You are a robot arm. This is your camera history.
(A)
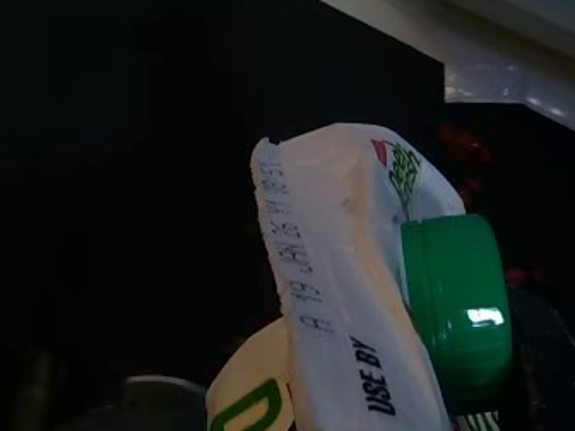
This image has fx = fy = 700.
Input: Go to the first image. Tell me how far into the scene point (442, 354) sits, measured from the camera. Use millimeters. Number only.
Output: 79
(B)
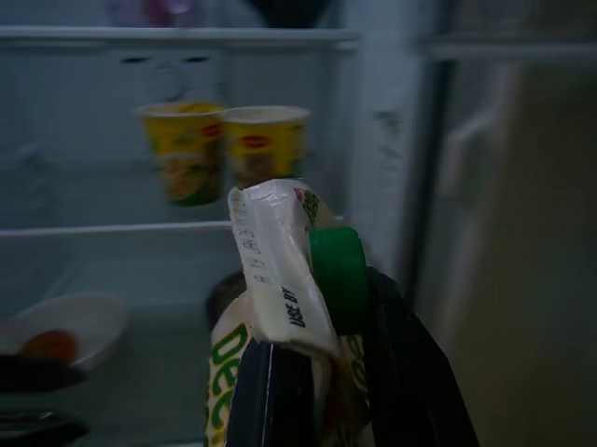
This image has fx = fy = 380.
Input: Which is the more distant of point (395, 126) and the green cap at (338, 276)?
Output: point (395, 126)
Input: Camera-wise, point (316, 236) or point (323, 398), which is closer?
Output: point (323, 398)
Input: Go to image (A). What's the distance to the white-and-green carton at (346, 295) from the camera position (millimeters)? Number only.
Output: 74
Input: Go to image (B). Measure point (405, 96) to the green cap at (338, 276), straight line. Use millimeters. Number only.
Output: 192
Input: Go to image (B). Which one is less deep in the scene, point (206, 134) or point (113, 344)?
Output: point (206, 134)
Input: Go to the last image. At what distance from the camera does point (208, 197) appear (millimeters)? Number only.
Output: 420
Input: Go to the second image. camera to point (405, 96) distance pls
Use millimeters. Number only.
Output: 244
